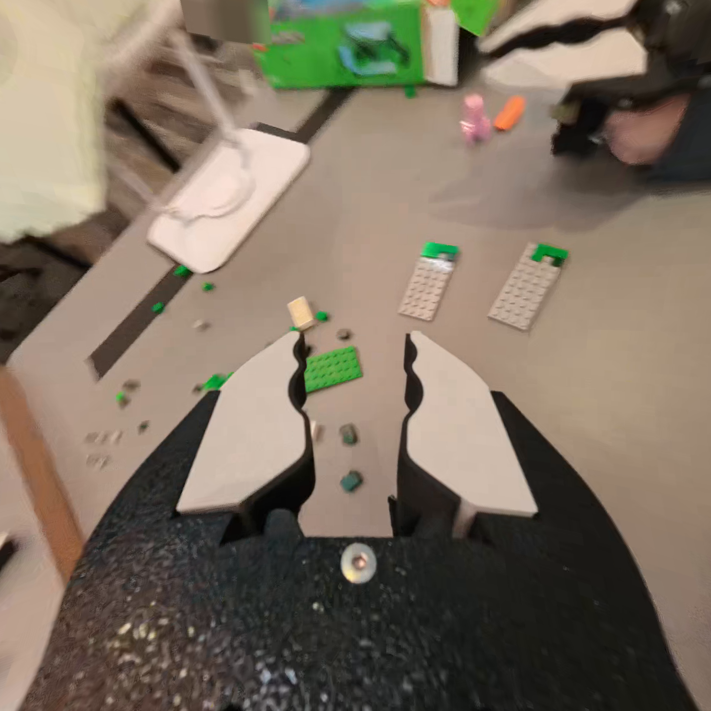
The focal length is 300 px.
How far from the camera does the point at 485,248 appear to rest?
0.938ft

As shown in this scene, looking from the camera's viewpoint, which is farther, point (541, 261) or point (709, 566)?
point (541, 261)

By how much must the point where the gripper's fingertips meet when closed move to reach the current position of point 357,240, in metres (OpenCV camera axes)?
(0.003, -0.119, 0.189)

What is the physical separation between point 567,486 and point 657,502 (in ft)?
0.671

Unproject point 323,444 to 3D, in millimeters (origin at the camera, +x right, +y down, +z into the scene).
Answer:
(-29, 80, 267)

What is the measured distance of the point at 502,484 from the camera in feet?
0.218

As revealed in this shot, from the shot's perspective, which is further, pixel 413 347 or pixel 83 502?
pixel 83 502

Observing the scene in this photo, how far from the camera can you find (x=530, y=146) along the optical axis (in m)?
0.308

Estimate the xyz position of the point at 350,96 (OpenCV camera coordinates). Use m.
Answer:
(-0.008, -0.364, 0.419)

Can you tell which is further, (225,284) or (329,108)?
(329,108)

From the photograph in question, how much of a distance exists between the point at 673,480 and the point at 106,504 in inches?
19.02

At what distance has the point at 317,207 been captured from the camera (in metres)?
0.367

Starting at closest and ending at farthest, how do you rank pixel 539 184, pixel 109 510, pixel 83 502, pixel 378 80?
pixel 109 510 < pixel 539 184 < pixel 83 502 < pixel 378 80

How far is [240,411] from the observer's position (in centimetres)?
8.4

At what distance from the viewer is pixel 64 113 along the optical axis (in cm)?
21.7

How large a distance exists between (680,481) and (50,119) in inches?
19.73

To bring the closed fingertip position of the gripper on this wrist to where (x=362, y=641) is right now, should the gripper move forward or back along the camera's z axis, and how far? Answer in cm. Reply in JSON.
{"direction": "back", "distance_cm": 10.2}

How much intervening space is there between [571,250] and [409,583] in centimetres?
30.8

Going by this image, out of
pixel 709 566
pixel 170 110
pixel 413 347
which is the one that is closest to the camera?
pixel 413 347

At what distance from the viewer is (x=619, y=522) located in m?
0.193

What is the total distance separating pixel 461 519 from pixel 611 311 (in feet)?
0.850

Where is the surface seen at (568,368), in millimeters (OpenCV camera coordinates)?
(166, 10, 232)

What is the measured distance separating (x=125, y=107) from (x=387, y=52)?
50.32 inches

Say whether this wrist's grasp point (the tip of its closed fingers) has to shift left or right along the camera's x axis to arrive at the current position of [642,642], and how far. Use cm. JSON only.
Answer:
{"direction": "right", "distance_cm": 4.3}

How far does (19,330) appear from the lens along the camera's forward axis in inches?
63.45

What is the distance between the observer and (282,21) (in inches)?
15.11

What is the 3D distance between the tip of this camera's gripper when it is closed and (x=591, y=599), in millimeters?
114
